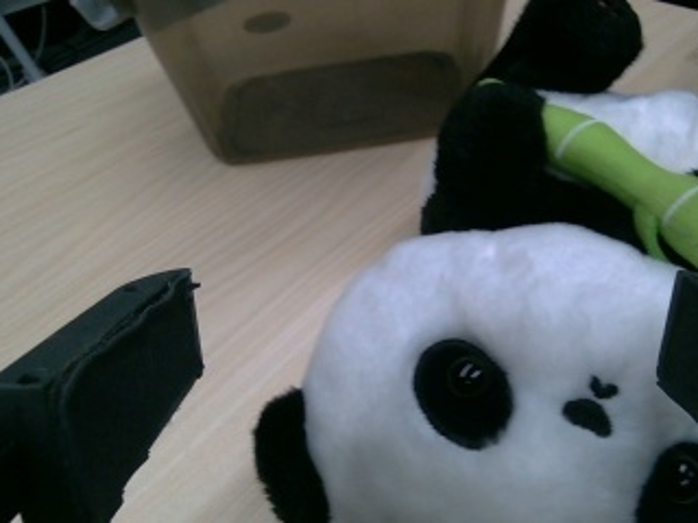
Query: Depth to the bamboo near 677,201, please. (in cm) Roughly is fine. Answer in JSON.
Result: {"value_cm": 13}
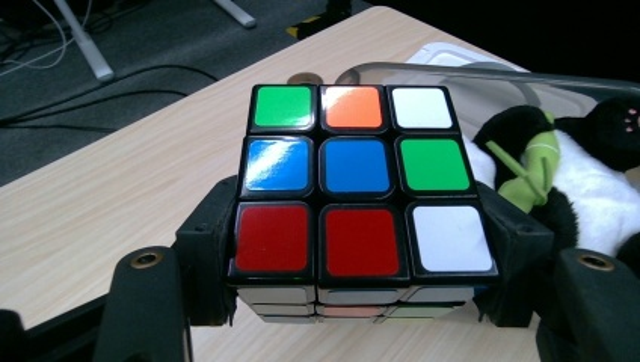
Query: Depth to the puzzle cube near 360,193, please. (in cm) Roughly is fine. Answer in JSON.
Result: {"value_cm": 8}
